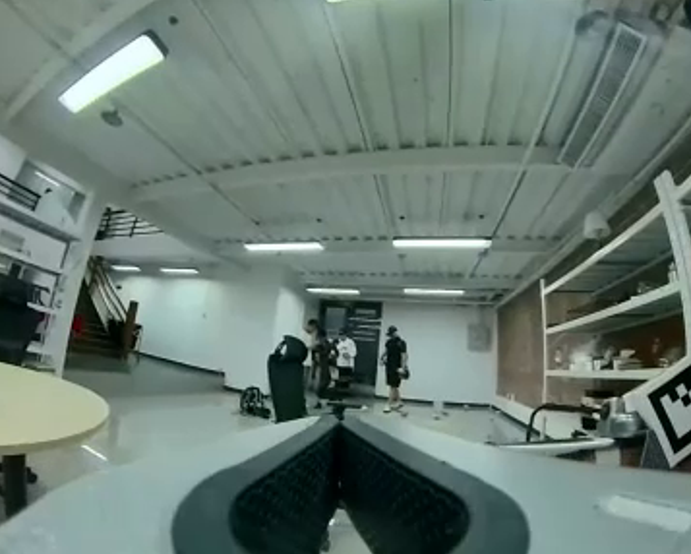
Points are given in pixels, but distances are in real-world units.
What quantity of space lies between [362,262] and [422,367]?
2.305 meters

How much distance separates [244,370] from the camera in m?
4.975

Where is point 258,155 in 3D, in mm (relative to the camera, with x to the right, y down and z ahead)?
(-882, -1239, 2778)

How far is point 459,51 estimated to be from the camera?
1.516 m

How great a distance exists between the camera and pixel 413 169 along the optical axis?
2.486 meters

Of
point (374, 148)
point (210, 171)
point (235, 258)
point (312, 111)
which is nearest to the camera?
point (312, 111)

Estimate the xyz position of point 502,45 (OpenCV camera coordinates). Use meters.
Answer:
(0.982, -1.424, 1.409)

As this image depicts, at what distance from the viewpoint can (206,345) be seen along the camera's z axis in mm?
4975

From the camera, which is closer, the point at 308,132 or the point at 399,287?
the point at 308,132

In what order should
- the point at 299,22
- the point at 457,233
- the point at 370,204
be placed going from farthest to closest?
the point at 457,233 → the point at 370,204 → the point at 299,22

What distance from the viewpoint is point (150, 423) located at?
2.619 meters

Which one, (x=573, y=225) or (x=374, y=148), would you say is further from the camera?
(x=573, y=225)

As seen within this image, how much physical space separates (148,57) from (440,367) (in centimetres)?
589.6

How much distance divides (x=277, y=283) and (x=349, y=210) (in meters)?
2.134

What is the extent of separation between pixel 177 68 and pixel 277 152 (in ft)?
3.916

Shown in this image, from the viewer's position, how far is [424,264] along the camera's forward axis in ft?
17.234

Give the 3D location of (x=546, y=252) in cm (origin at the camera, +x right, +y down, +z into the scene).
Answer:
(297.1, -35.2, 385.9)

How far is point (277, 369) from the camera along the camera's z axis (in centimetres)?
162.6

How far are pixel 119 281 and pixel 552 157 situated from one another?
7.027 m

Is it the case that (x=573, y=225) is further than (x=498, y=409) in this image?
No

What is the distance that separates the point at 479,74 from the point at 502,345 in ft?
16.726

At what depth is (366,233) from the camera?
441.9 cm

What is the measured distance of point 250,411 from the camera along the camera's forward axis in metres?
4.031
